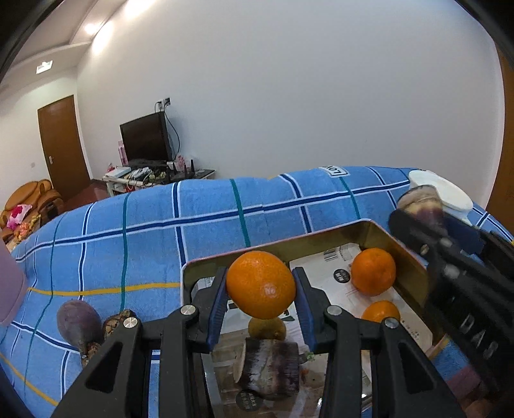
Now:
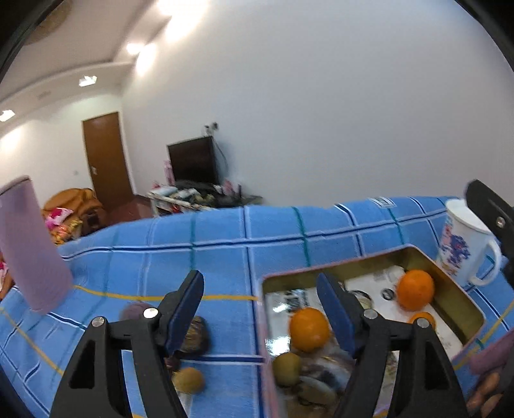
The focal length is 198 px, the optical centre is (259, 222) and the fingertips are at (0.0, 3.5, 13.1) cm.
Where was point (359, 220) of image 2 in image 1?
[306, 191]
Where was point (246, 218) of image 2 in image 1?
[178, 195]
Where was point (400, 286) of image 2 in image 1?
[357, 267]
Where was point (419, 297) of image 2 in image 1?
[379, 280]
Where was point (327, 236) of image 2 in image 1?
[267, 210]
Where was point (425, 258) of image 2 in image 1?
[385, 235]
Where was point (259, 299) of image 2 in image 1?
[189, 286]
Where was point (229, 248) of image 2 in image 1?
[160, 229]
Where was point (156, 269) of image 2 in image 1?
[92, 260]
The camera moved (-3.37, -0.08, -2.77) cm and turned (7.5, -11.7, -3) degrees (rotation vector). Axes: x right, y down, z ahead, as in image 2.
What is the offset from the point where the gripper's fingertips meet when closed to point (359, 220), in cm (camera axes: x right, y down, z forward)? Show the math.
Match in image 1: (306, 191)
Lens distortion: small
Corrected for the turn = (306, 191) rotated by (-7.5, 11.7, 3) degrees = (352, 220)
Parallax in x = 352 − 359 = -7 px, too small to triangulate
Estimated depth ≈ 26.1 cm
Right of the camera ≈ 14.6 cm
Down from the camera ≈ -0.3 cm
From the fingertips = (right, down, depth) − fingertips = (14.6, -0.3, 26.1) − (0.0, 3.5, 13.1) = (14.6, -3.8, 13.0) cm
Would the fingertips close on that exact spot? no
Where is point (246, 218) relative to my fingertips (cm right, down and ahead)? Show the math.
Match in image 1: (178, 195)
Lens distortion: too large to triangulate
Estimated depth ≈ 28.3 cm
Right of the camera = (x − centre x) × depth / focal length = (246 − 259) × 28.3 / 198 = -1.9 cm
Down from the camera = (y − centre y) × depth / focal length = (218 − 222) × 28.3 / 198 = -0.6 cm
From the fingertips = (right, down, depth) − fingertips = (-1.9, -0.6, 28.3) − (0.0, 3.5, 13.1) = (-1.9, -4.1, 15.2) cm
Would the fingertips close on that exact spot? no
